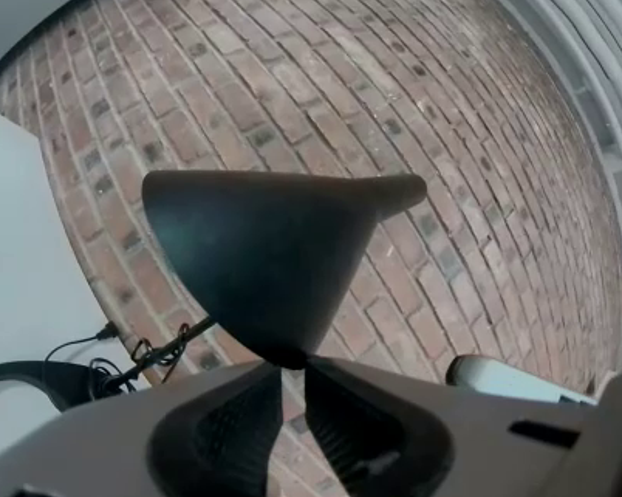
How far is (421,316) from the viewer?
0.412m

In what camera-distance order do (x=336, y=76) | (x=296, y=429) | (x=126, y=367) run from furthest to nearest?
1. (x=336, y=76)
2. (x=296, y=429)
3. (x=126, y=367)

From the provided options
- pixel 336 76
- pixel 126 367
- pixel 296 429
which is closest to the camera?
pixel 126 367

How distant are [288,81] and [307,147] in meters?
0.145

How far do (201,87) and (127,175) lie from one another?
0.209m

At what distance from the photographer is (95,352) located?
11.22 inches

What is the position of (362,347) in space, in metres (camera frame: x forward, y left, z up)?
(0.388, -0.092, -0.172)

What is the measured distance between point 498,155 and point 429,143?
0.739 ft

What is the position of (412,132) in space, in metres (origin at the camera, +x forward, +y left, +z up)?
(0.426, -0.207, 0.232)

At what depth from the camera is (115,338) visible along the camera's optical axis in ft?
0.980

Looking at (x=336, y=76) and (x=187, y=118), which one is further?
(x=336, y=76)

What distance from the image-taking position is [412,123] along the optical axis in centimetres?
42.8

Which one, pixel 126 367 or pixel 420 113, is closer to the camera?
pixel 126 367

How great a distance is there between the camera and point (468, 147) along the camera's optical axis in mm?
455

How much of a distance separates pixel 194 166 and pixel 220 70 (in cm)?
20.5

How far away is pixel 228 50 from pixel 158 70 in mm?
144

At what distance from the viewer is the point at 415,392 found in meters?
0.067

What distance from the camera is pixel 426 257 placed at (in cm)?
41.8

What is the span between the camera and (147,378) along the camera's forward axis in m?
0.310

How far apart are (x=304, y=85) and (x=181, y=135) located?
0.794 ft

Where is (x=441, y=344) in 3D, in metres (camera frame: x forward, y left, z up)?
(0.419, -0.262, -0.190)

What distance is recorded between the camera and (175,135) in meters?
0.338

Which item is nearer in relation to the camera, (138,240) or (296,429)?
(138,240)
